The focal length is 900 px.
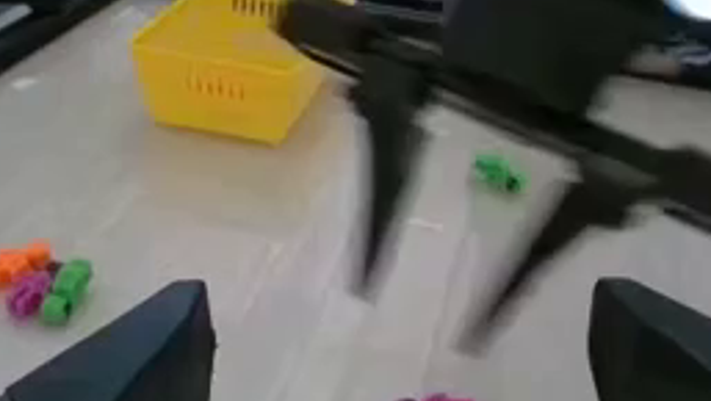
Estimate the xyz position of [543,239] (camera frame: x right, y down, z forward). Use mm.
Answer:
(67, 14, 324)

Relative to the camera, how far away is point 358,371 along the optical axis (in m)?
0.42

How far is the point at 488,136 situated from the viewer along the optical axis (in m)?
0.63

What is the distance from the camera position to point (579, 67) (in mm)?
274

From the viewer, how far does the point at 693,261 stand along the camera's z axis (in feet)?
1.70

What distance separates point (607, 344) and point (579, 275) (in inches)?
15.97

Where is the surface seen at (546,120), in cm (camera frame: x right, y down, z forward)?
(6.5, -2.8, 31.0)

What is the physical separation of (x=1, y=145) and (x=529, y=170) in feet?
1.12

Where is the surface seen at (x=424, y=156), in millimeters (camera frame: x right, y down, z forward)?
(45, -30, 598)

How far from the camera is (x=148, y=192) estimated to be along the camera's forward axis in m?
0.53

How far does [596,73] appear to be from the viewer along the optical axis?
0.907 feet

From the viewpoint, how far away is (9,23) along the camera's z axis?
0.69 meters

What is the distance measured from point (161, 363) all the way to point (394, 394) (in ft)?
1.09

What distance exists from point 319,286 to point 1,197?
194 millimetres

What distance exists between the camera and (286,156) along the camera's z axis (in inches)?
22.85

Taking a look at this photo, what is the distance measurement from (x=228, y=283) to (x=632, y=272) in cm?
22.2

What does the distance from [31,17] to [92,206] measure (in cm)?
26.4

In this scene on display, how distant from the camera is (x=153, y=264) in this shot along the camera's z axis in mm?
471
